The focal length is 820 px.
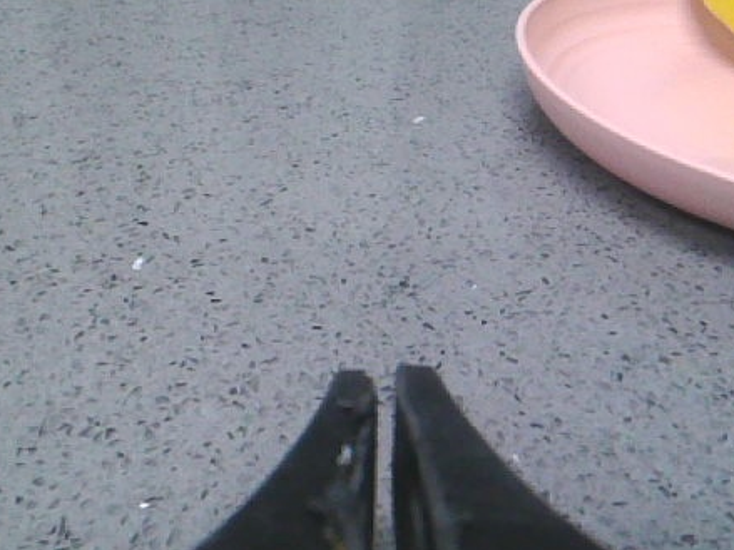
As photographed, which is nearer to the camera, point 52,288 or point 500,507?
point 500,507

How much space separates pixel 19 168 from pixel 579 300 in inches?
6.56

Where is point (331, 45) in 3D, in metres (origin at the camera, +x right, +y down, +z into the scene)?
(-0.015, -0.096, 0.342)

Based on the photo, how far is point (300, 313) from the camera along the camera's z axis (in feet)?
0.669

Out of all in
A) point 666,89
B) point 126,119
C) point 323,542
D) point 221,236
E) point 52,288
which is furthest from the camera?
point 666,89

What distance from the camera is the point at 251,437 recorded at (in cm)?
17.2

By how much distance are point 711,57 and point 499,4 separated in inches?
4.23

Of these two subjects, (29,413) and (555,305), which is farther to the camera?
(555,305)

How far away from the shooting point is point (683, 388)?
0.628 ft

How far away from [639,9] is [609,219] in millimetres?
149

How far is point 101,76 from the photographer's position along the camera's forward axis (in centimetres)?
30.3

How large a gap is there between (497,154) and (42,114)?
0.153 meters

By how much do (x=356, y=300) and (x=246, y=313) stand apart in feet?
0.091

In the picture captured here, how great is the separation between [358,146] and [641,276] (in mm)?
101

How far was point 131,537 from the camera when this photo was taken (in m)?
0.152

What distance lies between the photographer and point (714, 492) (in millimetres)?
168

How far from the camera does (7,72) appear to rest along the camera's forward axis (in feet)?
0.979

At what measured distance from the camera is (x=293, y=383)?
18.5 centimetres

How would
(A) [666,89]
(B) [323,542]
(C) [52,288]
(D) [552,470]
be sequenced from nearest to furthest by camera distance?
(B) [323,542] → (D) [552,470] → (C) [52,288] → (A) [666,89]

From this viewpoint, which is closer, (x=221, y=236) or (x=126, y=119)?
(x=221, y=236)

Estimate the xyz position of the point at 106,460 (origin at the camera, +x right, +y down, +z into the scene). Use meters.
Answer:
(-0.051, 0.036, 0.165)

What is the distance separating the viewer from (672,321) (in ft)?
0.692

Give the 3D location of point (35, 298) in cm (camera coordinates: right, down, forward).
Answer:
(-7.9, 0.5, 20.1)
